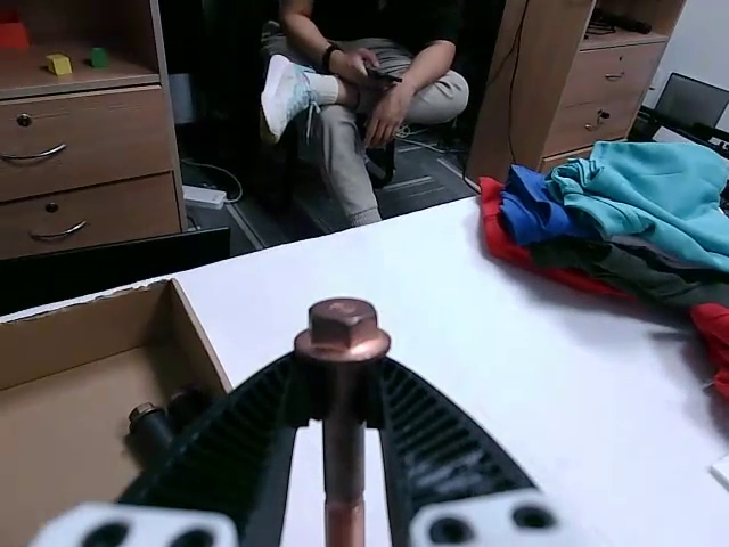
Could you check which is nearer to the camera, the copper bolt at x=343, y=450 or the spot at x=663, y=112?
The copper bolt at x=343, y=450 is closer.
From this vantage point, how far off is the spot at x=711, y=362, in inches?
About 15.8 in.
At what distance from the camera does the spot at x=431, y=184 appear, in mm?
Somewhere near 2205 mm.
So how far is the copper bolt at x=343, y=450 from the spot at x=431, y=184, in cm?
I get 213.5 cm.
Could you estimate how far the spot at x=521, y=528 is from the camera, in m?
0.073 m, roughly.
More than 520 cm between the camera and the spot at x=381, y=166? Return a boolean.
False
